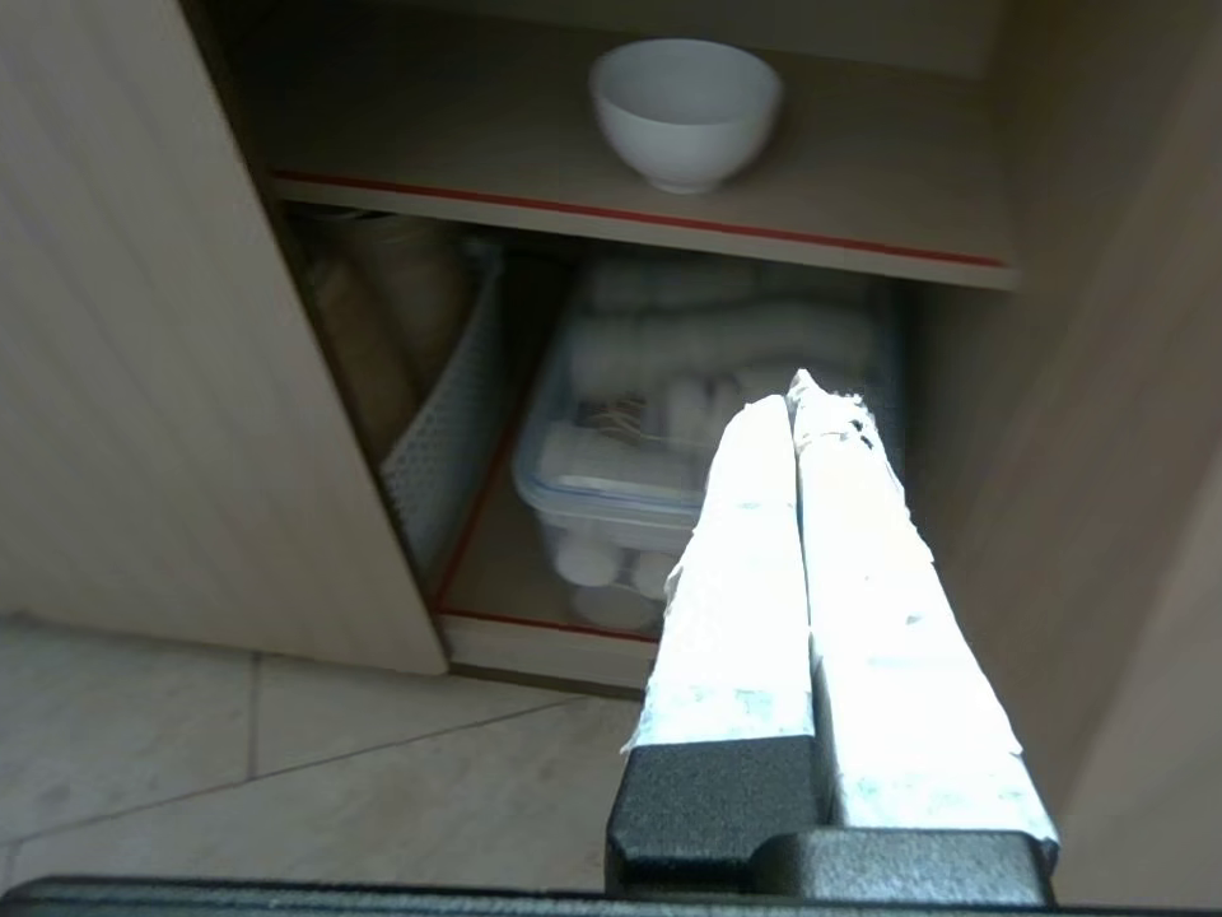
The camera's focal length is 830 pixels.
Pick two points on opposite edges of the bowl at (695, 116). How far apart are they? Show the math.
Physical size ≈ 10.6 cm
Endpoints: (597, 116), (775, 116)
Apparent size = 775 - 597 = 178 px
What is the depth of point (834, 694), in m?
0.078
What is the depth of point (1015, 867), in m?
0.061
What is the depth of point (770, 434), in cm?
11.7
